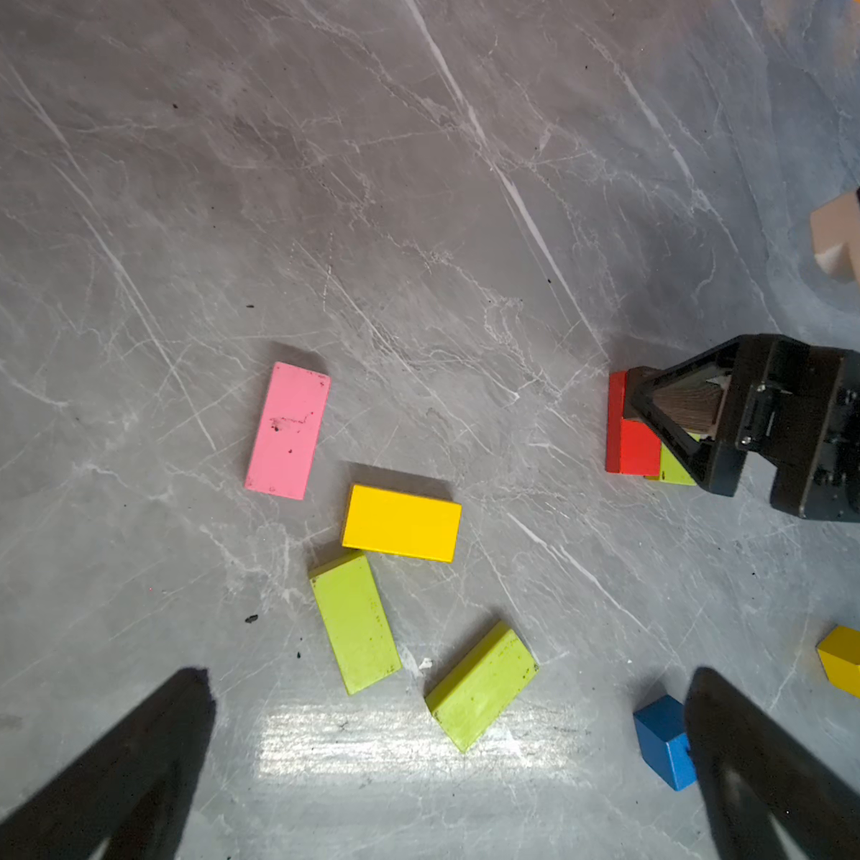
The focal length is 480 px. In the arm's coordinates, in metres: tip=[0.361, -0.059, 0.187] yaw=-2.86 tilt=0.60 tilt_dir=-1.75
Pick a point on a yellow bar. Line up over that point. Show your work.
Yellow bar: pixel (395, 523)
Where the gripper would land: (348, 550)
Error right in the image ≈ 0.024 m
Error up in the image ≈ 0.012 m
Image right, in the arm's axes = (cos(yaw), sin(yaw)) = (cos(-2.86), sin(-2.86)) = (-0.961, -0.278)
Image up, in the arm's axes = (-sin(yaw), cos(yaw)) = (0.278, -0.961)
Move = error right · image right + error up · image up = 0.024 · (-0.961, -0.278) + 0.012 · (0.278, -0.961) = (-0.020, -0.018) m
Goal = tip + move = (0.361, -0.059) + (-0.020, -0.018) = (0.341, -0.077) m
Distance to move = √((-0.020)² + (-0.018)²) = 0.027 m
Lined up before the move (within 0.02 m)? 0.027 ≥ 0.02, so no
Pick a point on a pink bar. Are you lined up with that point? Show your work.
Pink bar: pixel (299, 390)
Where the gripper would land: (348, 550)
Error right in the image ≈ -0.025 m
Error up in the image ≈ 0.075 m
Image right, in the arm's axes = (cos(yaw), sin(yaw)) = (cos(-2.86), sin(-2.86)) = (-0.961, -0.278)
Image up, in the arm's axes = (-sin(yaw), cos(yaw)) = (0.278, -0.961)
Move = error right · image right + error up · image up = -0.025 · (-0.961, -0.278) + 0.075 · (0.278, -0.961) = (0.045, -0.065) m
Goal = tip + move = (0.361, -0.059) + (0.045, -0.065) = (0.406, -0.124) m
Distance to move = √(0.045² + (-0.065)²) = 0.079 m
Lined up (within 0.02 m)? 0.079 ≥ 0.02, so no
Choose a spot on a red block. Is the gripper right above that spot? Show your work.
Red block: pixel (634, 448)
Where the gripper would land: (348, 550)
Error right in the image ≈ 0.174 m
Error up in the image ≈ 0.048 m
Image right, in the arm's axes = (cos(yaw), sin(yaw)) = (cos(-2.86), sin(-2.86)) = (-0.961, -0.278)
Image up, in the arm's axes = (-sin(yaw), cos(yaw)) = (0.278, -0.961)
Move = error right · image right + error up · image up = 0.174 · (-0.961, -0.278) + 0.048 · (0.278, -0.961) = (-0.154, -0.095) m
Goal = tip + move = (0.361, -0.059) + (-0.154, -0.095) = (0.207, -0.154) m
Distance to move = √((-0.154)² + (-0.095)²) = 0.181 m
Lined up (within 0.02 m)? 0.181 ≥ 0.02, so no
